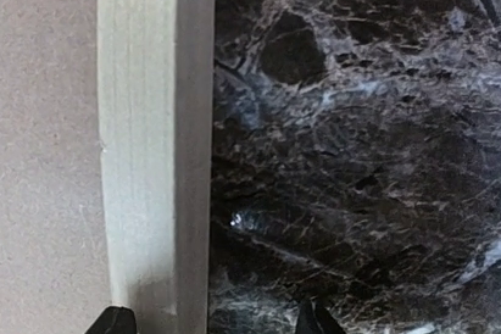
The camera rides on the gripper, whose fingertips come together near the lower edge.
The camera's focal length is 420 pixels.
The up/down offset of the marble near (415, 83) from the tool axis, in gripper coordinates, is 2 in up.
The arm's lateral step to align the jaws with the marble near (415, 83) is 2 in right.
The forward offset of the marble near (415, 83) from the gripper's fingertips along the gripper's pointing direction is 1 in.
